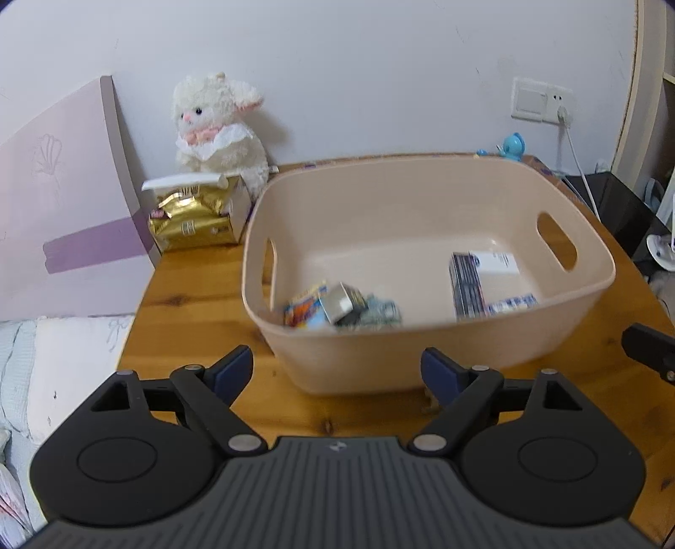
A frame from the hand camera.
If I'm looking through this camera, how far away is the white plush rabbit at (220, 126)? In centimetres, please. Approx. 43.2 cm
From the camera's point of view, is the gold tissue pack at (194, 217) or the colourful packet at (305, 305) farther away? The gold tissue pack
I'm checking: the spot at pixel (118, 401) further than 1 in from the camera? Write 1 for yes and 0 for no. 1
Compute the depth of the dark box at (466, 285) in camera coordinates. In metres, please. Approx. 0.312 m
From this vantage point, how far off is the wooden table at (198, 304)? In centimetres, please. Approx. 35.7 cm
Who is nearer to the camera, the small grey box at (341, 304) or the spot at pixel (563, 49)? The small grey box at (341, 304)
